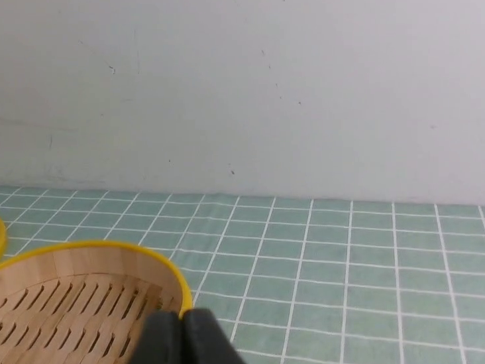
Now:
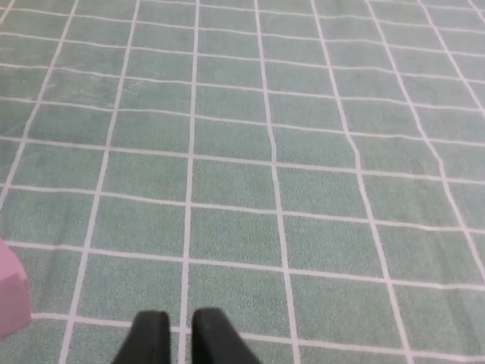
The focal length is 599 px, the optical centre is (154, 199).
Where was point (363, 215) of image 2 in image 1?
out of view
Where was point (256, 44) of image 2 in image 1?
out of view
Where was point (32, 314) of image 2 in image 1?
out of view
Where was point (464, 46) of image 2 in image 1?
out of view
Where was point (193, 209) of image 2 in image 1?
out of view
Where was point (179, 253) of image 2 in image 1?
out of view
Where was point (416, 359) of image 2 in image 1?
out of view
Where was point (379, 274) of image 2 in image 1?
out of view
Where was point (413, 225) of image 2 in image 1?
out of view
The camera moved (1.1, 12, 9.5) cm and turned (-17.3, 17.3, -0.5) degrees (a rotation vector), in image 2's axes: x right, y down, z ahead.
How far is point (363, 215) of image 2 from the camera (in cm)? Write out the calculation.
Match in image 1: out of view, so can't triangulate
Depth by eye ≈ 32.9 cm
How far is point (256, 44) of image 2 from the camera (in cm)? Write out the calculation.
Match in image 1: out of view, so can't triangulate
Depth by eye ≈ 46.7 cm
